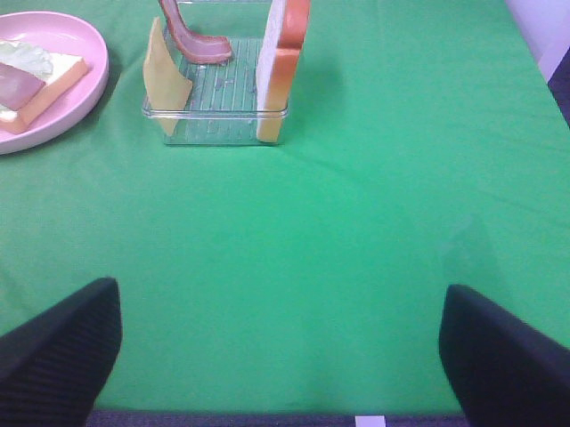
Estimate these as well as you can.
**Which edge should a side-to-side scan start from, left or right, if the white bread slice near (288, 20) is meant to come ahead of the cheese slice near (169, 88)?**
right

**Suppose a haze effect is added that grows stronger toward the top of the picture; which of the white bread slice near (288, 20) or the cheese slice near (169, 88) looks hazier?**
the white bread slice

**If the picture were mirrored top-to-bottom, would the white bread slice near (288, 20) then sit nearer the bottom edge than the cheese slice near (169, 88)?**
yes

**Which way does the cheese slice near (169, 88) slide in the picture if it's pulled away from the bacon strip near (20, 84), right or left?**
right

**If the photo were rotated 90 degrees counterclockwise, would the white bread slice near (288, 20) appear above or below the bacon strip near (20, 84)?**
above

